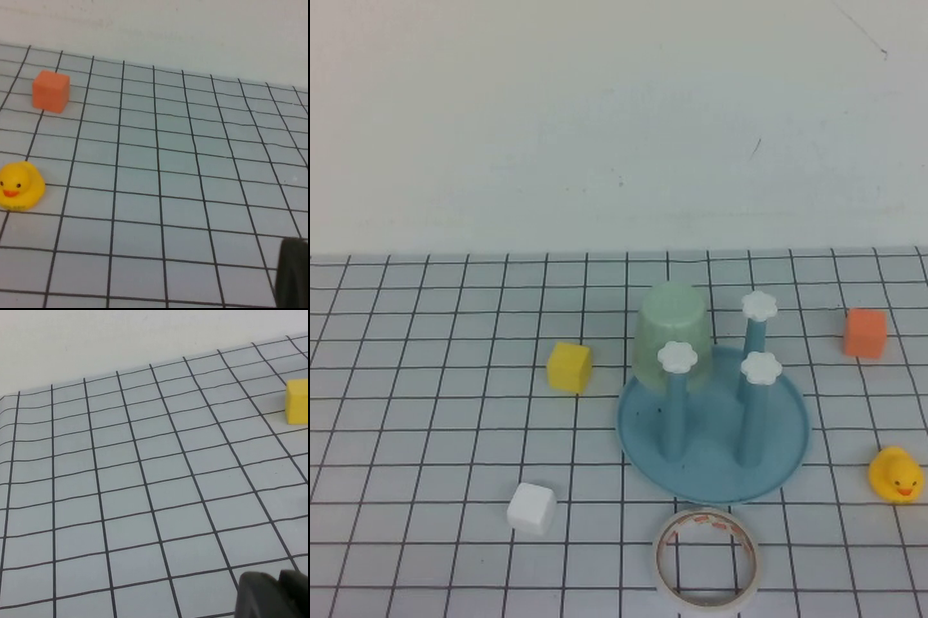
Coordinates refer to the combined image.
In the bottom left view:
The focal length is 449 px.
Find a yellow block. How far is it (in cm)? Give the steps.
Location: (306, 400)
Edges: (306, 378), (306, 424)
Size in pixels = 424 - 378 = 46 px
True size ≈ 5.1 cm
Distance from the camera = focal length * true size / size in pixels = 449 * 5.1 / 46 = 49.8 cm
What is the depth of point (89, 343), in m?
0.657
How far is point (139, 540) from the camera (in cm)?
41.7
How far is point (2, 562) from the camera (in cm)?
42.6
